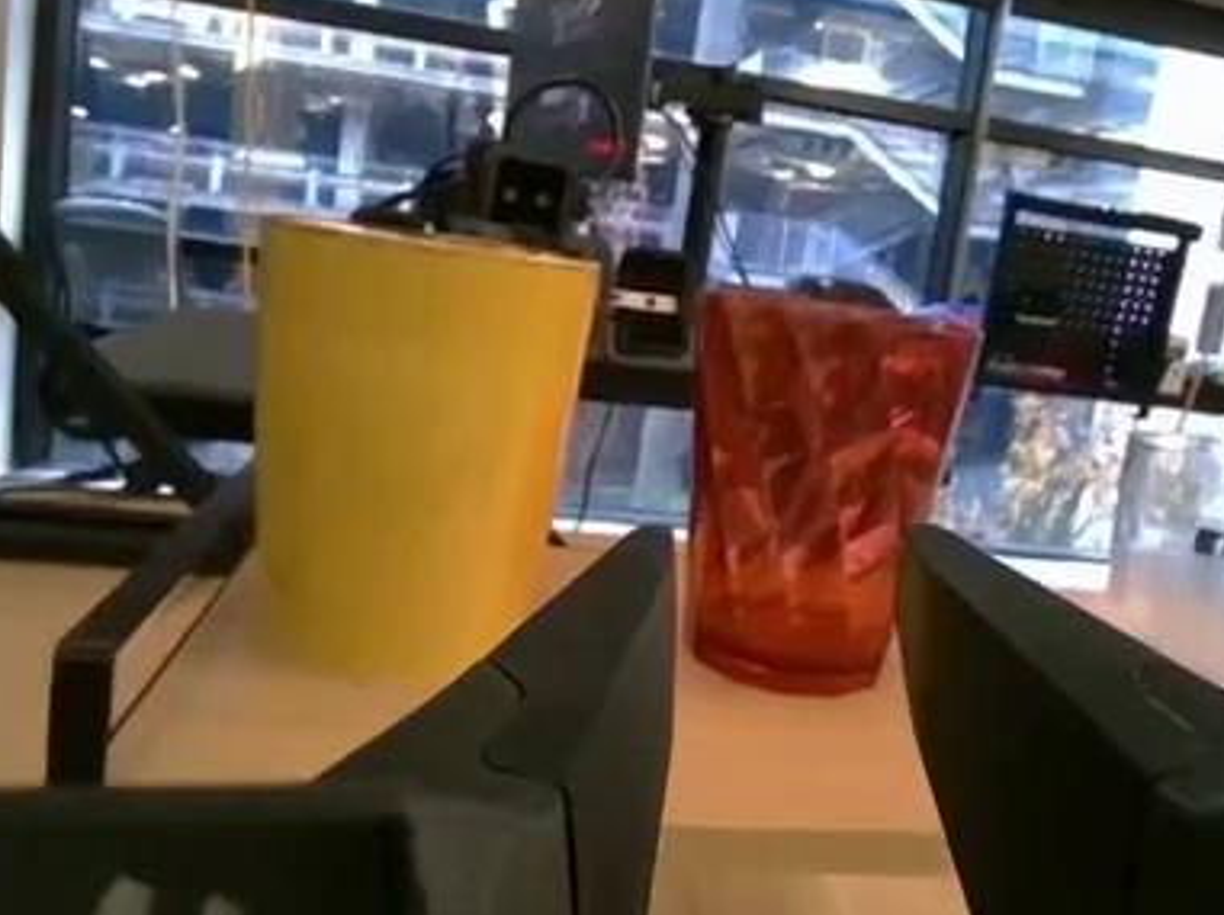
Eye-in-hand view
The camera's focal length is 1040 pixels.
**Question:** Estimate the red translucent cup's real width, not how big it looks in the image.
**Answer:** 7.2 centimetres.

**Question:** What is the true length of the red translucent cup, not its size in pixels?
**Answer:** 11.7 centimetres.

